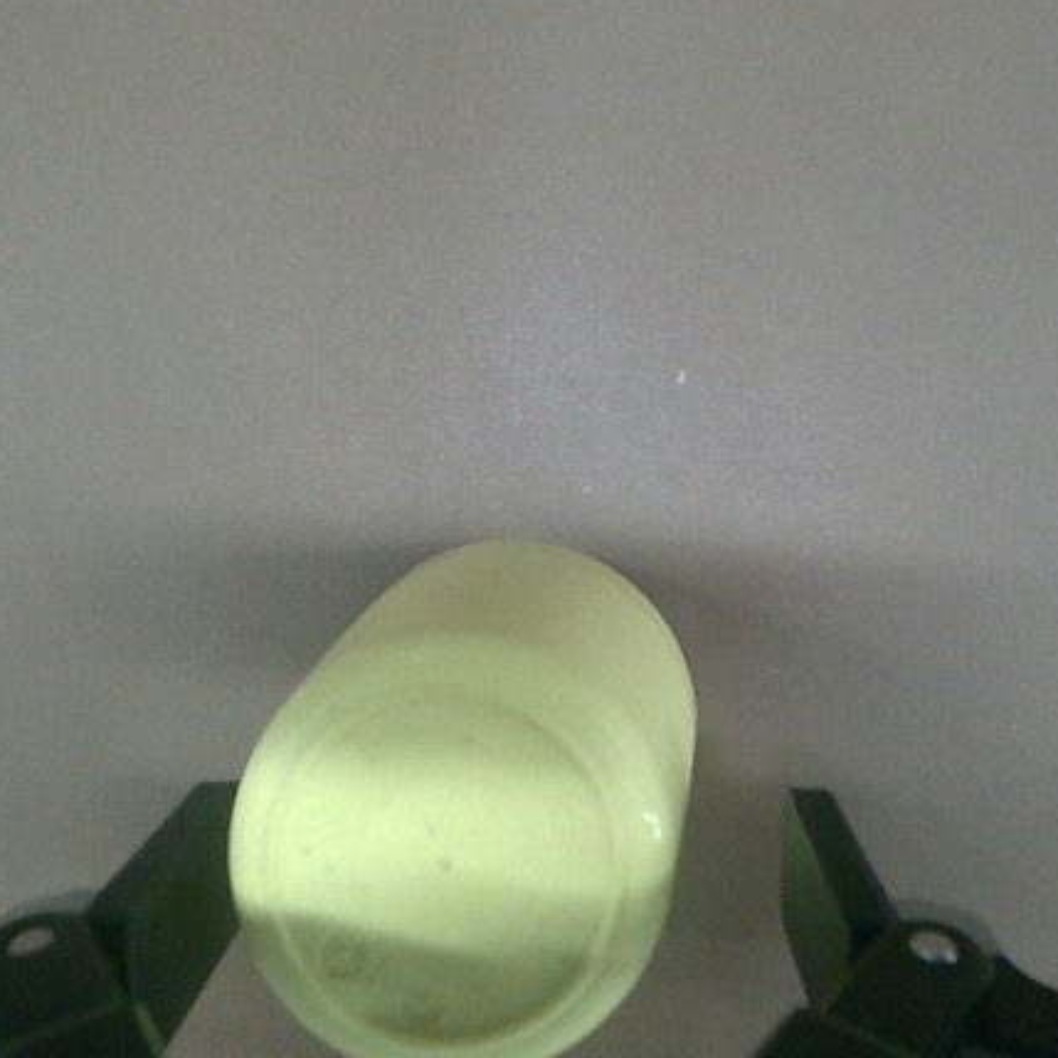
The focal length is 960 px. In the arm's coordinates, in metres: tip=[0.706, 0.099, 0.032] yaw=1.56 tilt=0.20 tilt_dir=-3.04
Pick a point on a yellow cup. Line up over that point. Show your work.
Yellow cup: at (467, 824)
Going straight down, the gripper lands at: (525, 817)
Offset right in the picture ≈ -0.002 m
Offset up in the picture ≈ 0.013 m
Picture right, in the arm's axes = (cos(yaw), sin(yaw)) = (cos(1.56), sin(1.56)) = (0.011, 1.000)
Picture up, in the arm's axes = (-sin(yaw), cos(yaw)) = (-1.000, 0.011)
Move = offset right × picture right + offset up × picture up = -0.002 × (0.011, 1.000) + 0.013 × (-1.000, 0.011) = (-0.013, -0.002) m
Target = tip + move = (0.706, 0.099) + (-0.013, -0.002) = (0.693, 0.097) m
Distance to move = √((-0.013)² + (-0.002)²) = 0.013 m
Lined up before the move (within 0.02 m)? 0.013 < 0.02, so yes
